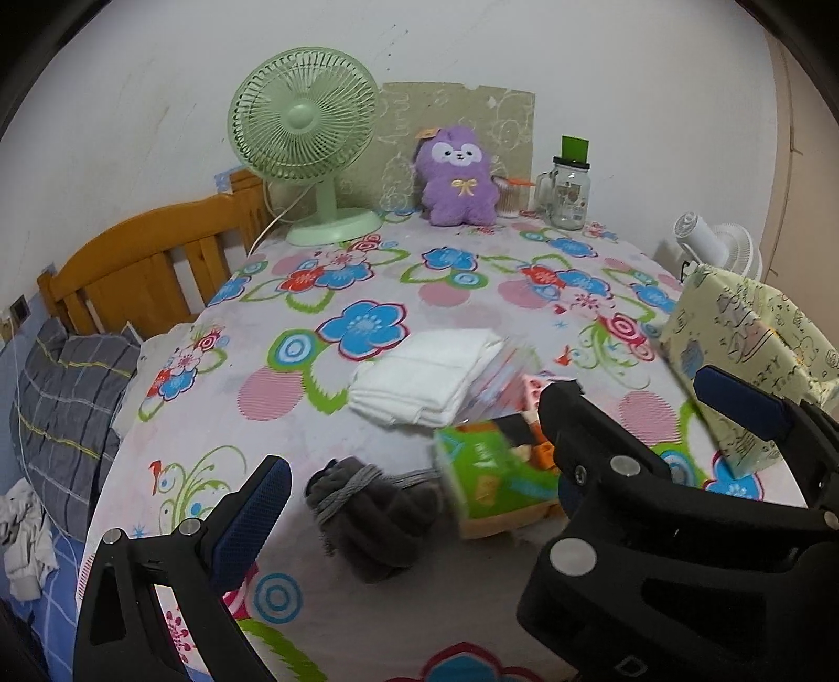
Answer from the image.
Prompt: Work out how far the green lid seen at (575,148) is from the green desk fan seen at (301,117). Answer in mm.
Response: 456

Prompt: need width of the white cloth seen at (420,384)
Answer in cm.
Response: 7.6

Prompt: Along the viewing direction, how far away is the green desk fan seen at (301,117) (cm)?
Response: 29.9

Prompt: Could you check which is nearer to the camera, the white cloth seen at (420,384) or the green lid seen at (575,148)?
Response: white cloth

